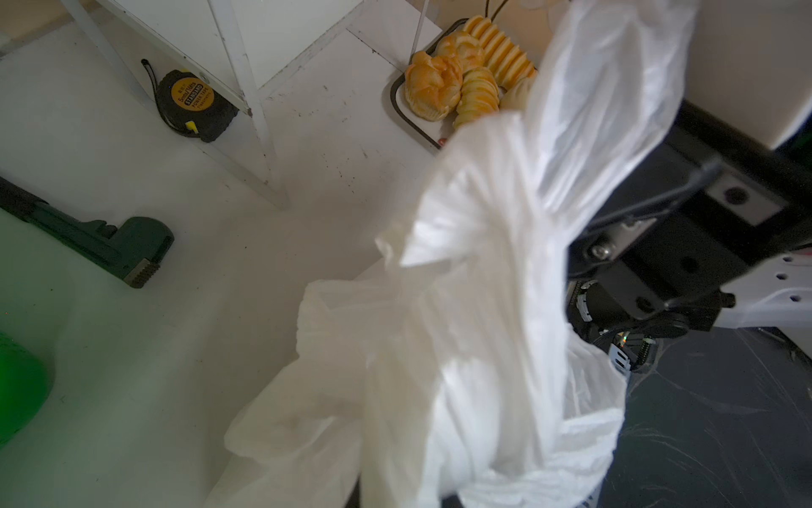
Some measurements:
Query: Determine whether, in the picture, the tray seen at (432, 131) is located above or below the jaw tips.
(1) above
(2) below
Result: (1)
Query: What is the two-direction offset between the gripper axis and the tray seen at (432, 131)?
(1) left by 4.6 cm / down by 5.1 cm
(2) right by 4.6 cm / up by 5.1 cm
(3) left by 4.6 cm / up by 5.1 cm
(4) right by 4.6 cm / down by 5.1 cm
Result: (2)
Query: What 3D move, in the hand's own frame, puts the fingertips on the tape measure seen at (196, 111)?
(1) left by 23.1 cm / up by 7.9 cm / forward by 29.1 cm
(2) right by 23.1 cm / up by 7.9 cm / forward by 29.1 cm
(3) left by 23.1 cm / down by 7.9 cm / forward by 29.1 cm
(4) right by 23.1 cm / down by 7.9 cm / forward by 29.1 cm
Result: (1)
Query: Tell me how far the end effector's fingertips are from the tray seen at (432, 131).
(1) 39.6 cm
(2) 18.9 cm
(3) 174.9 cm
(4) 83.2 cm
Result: (1)
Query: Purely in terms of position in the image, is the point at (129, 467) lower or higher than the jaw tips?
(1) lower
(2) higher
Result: (1)
